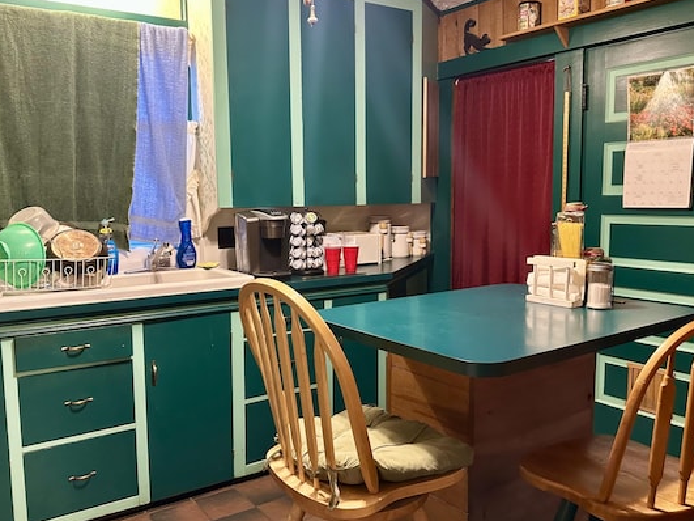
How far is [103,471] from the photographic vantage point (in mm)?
2313

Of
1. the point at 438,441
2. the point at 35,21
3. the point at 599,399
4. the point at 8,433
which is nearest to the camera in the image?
the point at 438,441

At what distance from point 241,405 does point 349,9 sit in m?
1.97

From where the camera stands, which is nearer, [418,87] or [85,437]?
[85,437]

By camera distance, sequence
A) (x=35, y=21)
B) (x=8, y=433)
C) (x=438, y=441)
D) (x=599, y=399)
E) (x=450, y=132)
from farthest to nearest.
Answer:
1. (x=450, y=132)
2. (x=599, y=399)
3. (x=35, y=21)
4. (x=8, y=433)
5. (x=438, y=441)

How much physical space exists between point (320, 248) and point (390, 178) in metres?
0.65

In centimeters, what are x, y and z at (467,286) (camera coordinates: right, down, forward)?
(68, 14, 363)

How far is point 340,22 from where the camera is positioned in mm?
3146

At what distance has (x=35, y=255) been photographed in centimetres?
232

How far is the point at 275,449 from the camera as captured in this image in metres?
1.64

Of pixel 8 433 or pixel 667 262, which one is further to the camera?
pixel 667 262

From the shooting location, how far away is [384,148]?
11.1 feet

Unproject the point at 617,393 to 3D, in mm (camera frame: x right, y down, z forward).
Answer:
(1231, 604, 2953)

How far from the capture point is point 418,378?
185 cm

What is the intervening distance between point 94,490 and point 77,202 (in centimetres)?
117

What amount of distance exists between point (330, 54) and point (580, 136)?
1.25 metres

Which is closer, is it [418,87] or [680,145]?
[680,145]

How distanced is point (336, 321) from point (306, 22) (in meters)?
1.79

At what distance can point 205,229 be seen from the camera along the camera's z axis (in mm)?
3097

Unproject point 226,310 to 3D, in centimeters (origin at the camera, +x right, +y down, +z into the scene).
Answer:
(-48, 20, 255)

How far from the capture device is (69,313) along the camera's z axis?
2.17 metres

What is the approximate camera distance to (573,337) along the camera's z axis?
158 cm

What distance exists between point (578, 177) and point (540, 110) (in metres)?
0.39
